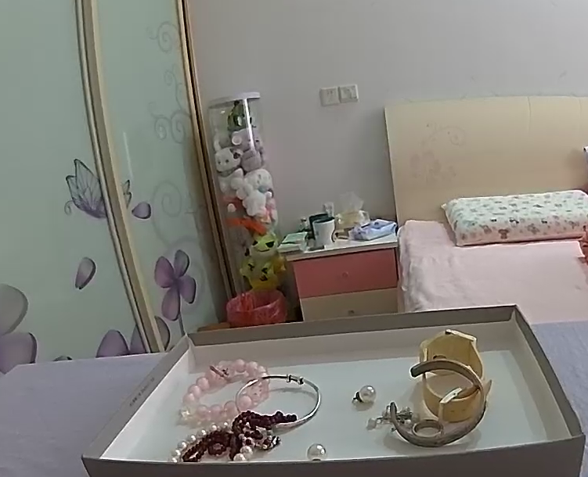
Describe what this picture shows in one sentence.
A shallow open box holding bracelets and pearl earrings sits in the foreground of a bedroom, with a bed, a pink and white nightstand, a clear tube of plush toys and a flower-patterned sliding-door wardrobe behind it.
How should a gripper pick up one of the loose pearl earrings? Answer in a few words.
Gently, with a light, precise pinch
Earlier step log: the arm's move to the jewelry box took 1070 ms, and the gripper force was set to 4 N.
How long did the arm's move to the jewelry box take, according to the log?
1070 ms
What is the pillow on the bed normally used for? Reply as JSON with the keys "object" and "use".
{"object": "pillow", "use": "supporting the head while lying down or sleeping"}
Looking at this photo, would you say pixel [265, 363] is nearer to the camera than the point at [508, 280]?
Yes.
